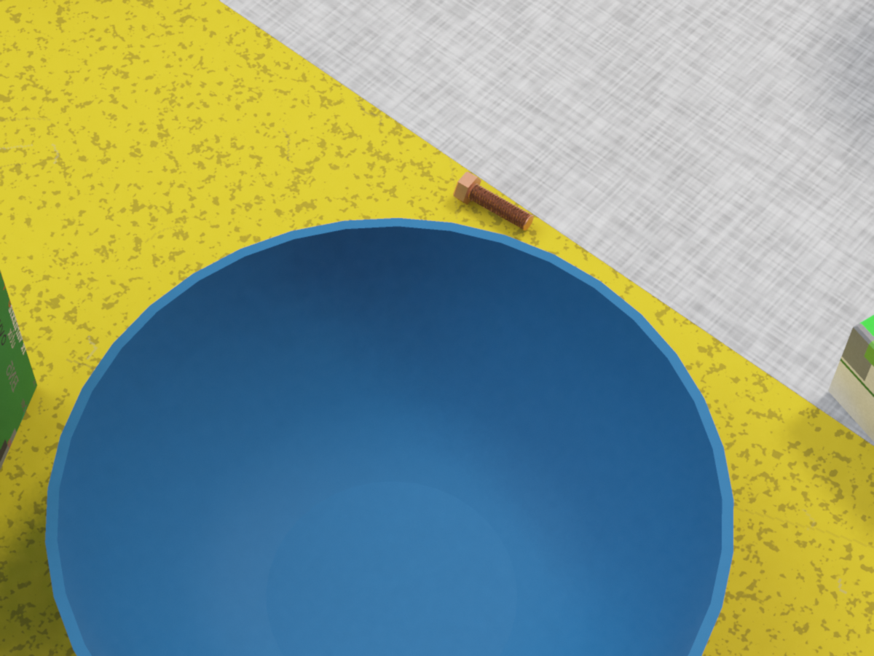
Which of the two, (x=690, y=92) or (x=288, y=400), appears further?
(x=690, y=92)

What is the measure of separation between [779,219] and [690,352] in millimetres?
62

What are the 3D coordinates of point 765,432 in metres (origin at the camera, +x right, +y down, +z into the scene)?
(0.101, 0.032, 0.551)

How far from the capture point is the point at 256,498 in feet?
1.729

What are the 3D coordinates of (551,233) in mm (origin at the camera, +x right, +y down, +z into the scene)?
(38, -31, 591)

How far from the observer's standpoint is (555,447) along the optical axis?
526 millimetres

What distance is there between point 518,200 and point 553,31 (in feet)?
0.251

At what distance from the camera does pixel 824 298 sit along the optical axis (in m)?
0.579

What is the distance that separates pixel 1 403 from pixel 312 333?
0.093 m

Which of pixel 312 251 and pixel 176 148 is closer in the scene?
pixel 312 251

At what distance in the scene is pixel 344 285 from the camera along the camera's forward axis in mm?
524

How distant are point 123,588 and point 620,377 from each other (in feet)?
0.490

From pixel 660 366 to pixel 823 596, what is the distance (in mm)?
89

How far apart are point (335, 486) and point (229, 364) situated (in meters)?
0.049

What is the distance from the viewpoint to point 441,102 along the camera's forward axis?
620mm

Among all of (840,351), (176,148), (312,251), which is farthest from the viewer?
(176,148)

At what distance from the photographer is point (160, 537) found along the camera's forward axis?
0.503 metres

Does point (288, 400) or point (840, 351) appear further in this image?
point (840, 351)

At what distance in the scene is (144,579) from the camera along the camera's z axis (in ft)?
1.617

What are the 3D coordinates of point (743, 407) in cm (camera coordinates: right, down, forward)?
(9.5, 2.4, 55.6)

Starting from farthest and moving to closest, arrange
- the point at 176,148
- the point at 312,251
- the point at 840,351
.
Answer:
the point at 176,148, the point at 840,351, the point at 312,251

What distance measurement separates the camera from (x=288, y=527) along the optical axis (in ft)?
1.725

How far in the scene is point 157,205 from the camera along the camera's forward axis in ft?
1.949
